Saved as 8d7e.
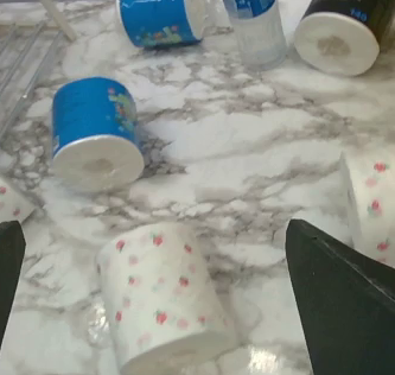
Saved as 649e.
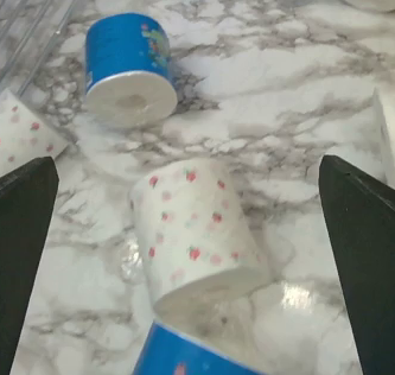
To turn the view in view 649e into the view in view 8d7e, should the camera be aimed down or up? Up.
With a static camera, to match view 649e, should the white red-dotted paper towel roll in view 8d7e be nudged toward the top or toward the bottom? Toward the top.
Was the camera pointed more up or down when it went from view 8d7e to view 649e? Down.
